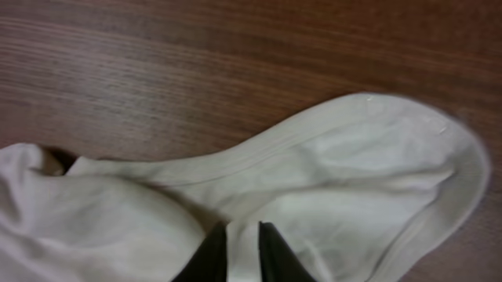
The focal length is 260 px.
(1) In this image, how far are the gripper's fingertips from the garment located at (363, 175)? Answer in mm. Tell me briefly.
Solution: The garment located at (363, 175) lies roughly 73 millimeters from the fingertips.
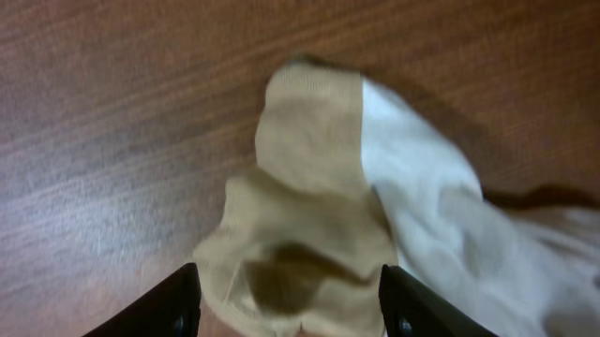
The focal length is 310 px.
(2) In this image, how far are the gripper's fingertips from the garment located at (357, 199)? Answer in mm. Tell me briefly.
Solution: The garment located at (357, 199) lies roughly 43 millimeters from the fingertips.
